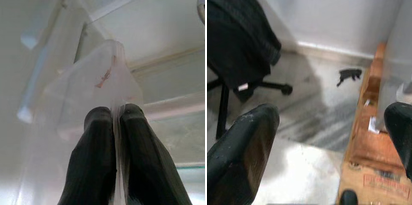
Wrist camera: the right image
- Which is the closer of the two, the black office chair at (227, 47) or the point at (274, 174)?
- That's the black office chair at (227, 47).
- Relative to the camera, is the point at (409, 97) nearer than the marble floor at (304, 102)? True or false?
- True.
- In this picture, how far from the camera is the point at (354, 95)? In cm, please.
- Close to 85.0 cm.
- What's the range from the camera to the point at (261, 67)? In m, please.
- About 0.511 m from the camera.
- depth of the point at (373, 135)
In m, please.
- 0.565 m, roughly.
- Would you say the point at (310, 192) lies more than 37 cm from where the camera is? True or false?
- True.
